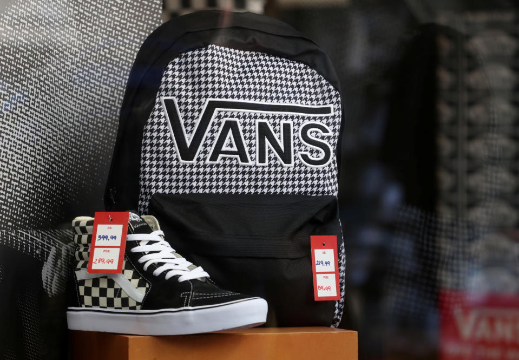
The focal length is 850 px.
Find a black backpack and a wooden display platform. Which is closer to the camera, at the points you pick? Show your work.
Black backpack: pixel (236, 155), depth ≈ 121.0 cm
Wooden display platform: pixel (219, 346), depth ≈ 104.5 cm
Depths: 104.5 < 121.0
Closer: wooden display platform
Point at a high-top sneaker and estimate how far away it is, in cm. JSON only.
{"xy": [152, 290], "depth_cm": 105.8}
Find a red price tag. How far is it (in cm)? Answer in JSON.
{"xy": [325, 267], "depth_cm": 118.4}
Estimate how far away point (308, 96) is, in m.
1.264
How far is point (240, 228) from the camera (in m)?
1.159
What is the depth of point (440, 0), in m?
1.631
